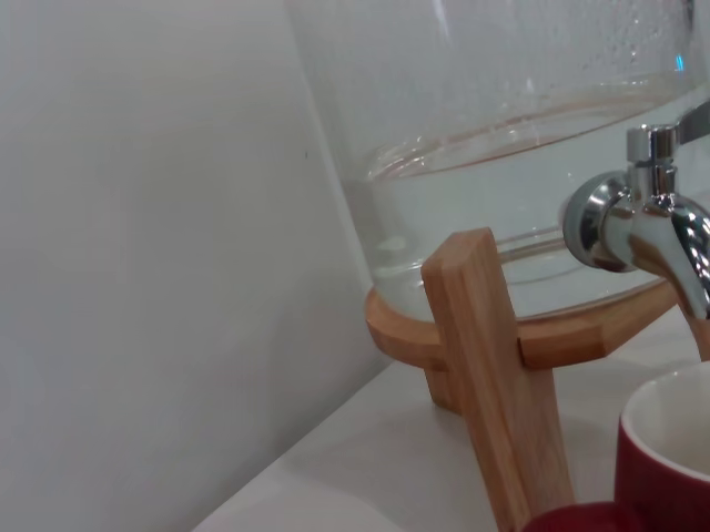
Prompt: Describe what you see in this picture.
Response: A clear dispenser partly filled with water sits on a wooden stand on a white surface, with a shiny metal tap above a red mug with a white interior.

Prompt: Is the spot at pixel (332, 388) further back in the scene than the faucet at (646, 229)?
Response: yes

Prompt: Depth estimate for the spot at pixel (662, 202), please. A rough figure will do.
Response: About 0.20m from the camera.

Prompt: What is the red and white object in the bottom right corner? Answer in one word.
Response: Mug

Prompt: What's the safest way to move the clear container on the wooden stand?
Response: Empty the water out first, then lift it with a firm grip on both sides and keep it upright.

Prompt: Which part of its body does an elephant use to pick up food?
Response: Its trunk

